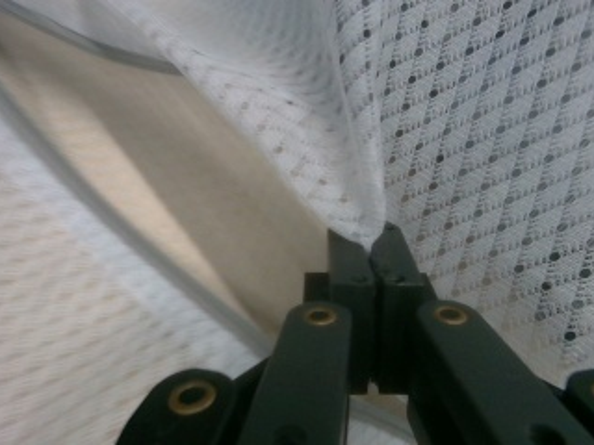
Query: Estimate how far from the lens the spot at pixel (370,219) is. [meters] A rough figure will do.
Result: The spot at pixel (370,219) sits about 0.10 m away.
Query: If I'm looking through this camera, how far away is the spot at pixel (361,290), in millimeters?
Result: That's 78 mm.
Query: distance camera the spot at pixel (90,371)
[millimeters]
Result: It's about 121 mm away.
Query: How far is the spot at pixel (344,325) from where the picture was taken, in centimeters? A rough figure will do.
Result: 7 cm or so.
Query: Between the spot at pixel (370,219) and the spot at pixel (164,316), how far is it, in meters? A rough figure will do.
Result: They're about 0.07 m apart.
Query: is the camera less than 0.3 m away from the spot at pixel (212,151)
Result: Yes.
